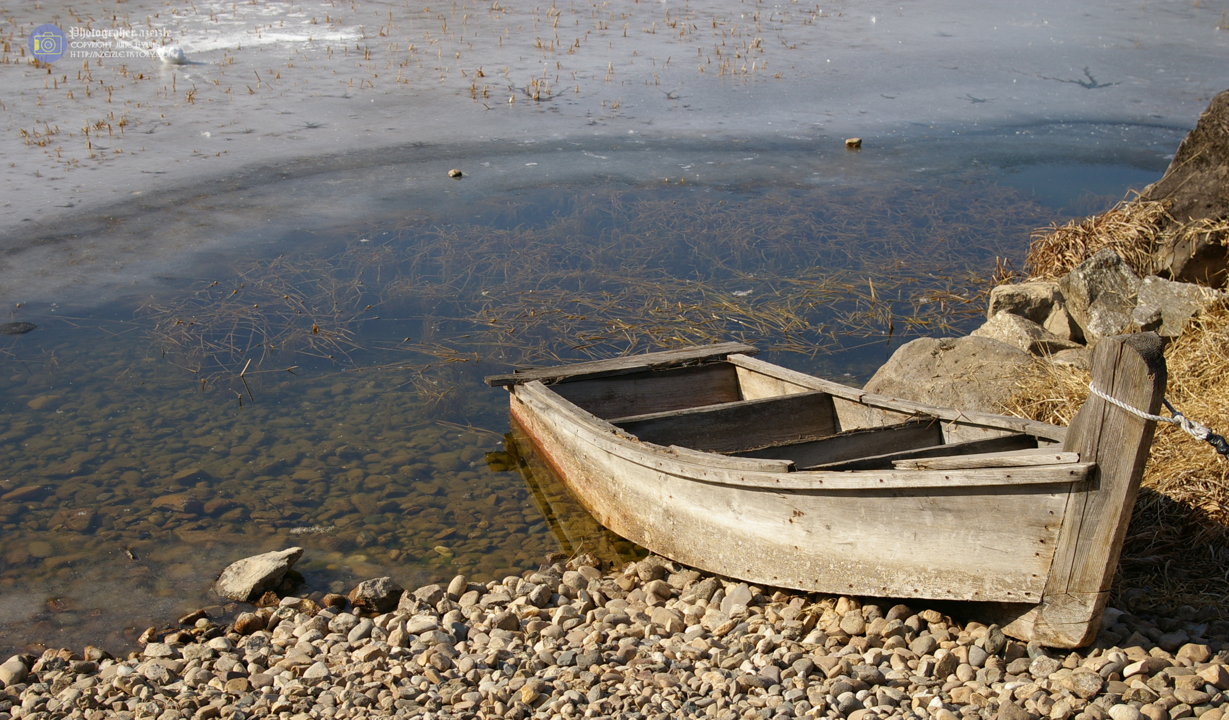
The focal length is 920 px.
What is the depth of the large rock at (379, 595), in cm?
459.8
